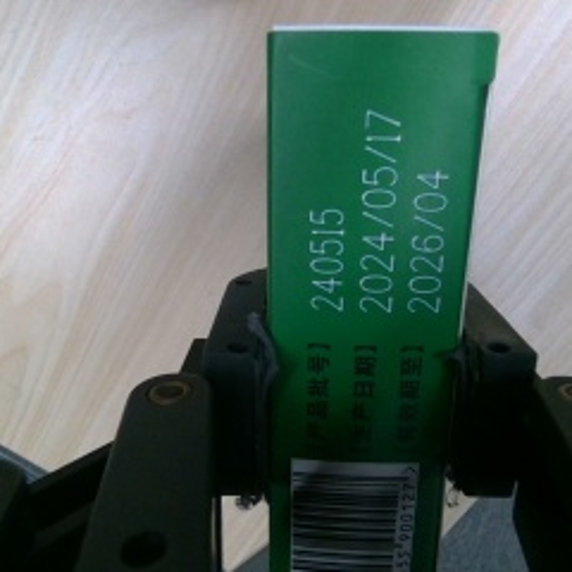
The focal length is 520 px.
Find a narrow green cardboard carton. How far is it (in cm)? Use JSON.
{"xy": [377, 89], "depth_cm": 7.0}
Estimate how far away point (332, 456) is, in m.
0.086
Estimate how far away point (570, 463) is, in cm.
6.1
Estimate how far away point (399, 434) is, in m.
0.084
